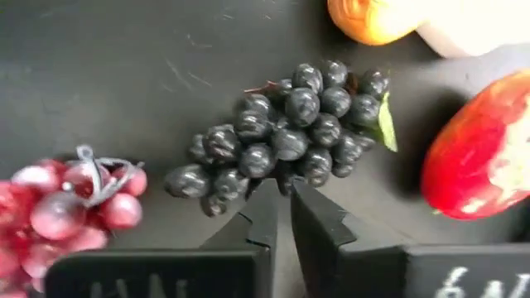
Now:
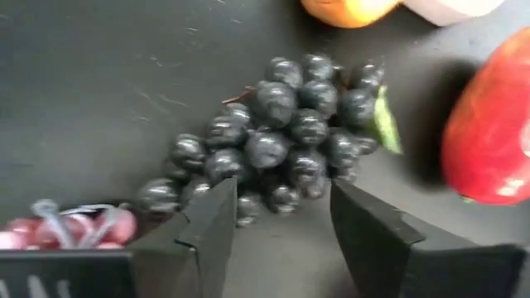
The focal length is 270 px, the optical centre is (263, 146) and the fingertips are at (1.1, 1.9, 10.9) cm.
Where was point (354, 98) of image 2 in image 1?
[362, 102]
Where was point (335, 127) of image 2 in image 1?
[344, 128]
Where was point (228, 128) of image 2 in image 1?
[258, 123]
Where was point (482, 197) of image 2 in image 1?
[448, 211]
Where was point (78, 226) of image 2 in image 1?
[104, 174]
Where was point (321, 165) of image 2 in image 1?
[329, 160]
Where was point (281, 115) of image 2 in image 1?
[308, 118]
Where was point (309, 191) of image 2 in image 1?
[313, 180]
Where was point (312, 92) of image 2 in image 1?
[332, 98]
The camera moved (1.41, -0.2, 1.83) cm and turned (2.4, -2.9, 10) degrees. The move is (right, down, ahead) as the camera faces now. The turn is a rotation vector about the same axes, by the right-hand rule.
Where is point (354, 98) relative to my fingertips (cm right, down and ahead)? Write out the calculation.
Same point in image 1: (362, 102)
Lens distortion: small
Without the rotation = (362, 102) rotated by (-2.4, 2.9, -10) degrees = (369, 95)
Parallax in x = 369 - 354 = 15 px
Pixels from centre = 369 - 263 = 106 px
Depth = (focal length × move right - pixels from centre × move ahead) / parallax = (270 × 1.41 - 106 × 1.83) / 15 = (380.7 - 193.98) / 15 = 186.72 / 15 = 12.4 cm
Right of the camera = (x - centre x) × depth / focal length = (354 - 263) × 12.4 / 270 = 4.2 cm
Down from the camera = (y - centre y) × depth / focal length = (98 - 146) × 12.4 / 270 = -2.2 cm
From the fingertips = (right, down, depth) - fingertips = (4.2, -2.2, 12.4) - (1.1, 1.9, 10.9) = (3.1, -4.1, 1.5) cm
Between the fingers? no
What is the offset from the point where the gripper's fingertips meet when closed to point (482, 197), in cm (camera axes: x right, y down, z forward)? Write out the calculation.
Same point in image 1: (448, 211)
Lens distortion: small
Without the rotation = (448, 211) rotated by (-2.4, 2.9, -10) degrees = (481, 190)
Parallax in y = 190 - 197 = -7 px, too small to triangulate
Depth by eye ≈ 15.1 cm
Right of the camera ≈ 12.5 cm
Down from the camera ≈ 2.9 cm
From the fingertips = (right, down, depth) - fingertips = (12.5, 2.9, 15.1) - (1.1, 1.9, 10.9) = (11.4, 1.0, 4.2) cm
Between the fingers? no
